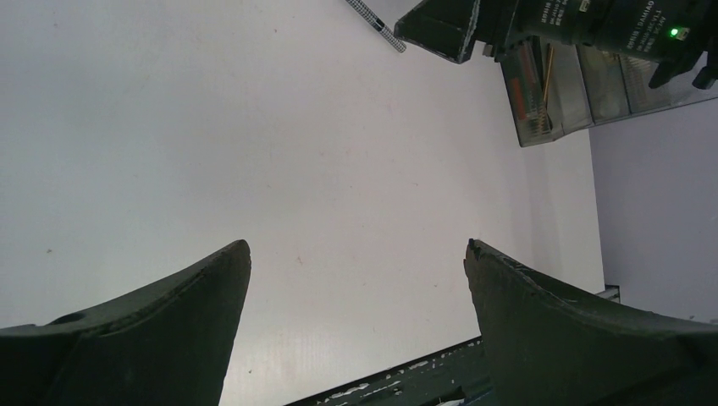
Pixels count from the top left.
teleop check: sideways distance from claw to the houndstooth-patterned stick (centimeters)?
2.3 centimetres to the right

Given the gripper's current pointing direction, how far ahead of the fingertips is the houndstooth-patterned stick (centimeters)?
around 29.9 centimetres

